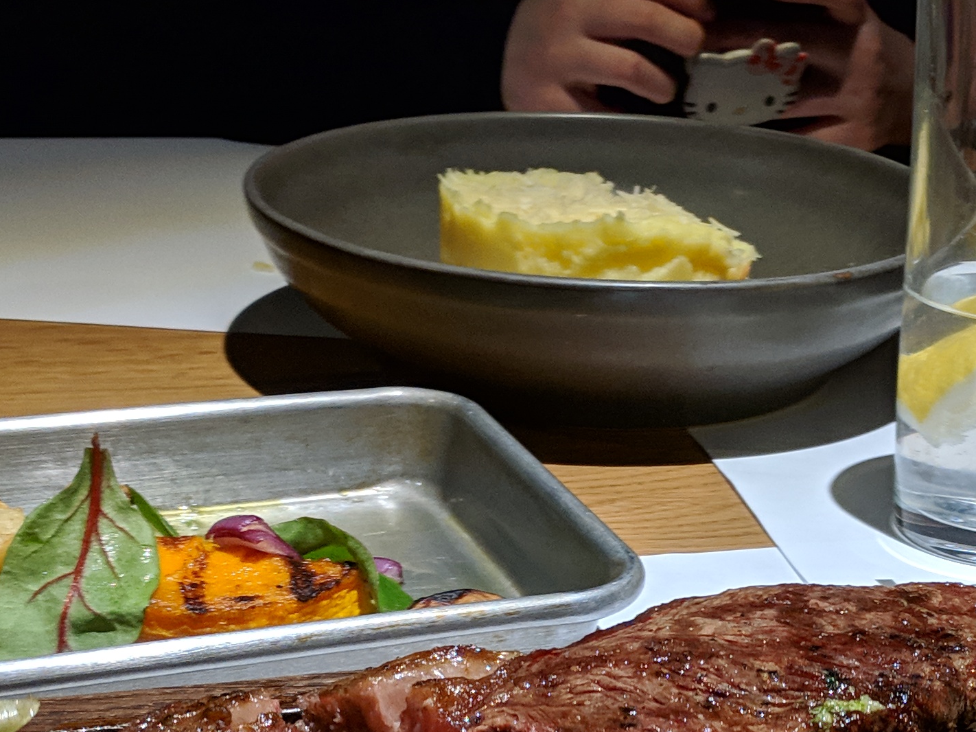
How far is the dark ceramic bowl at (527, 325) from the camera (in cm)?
68.6
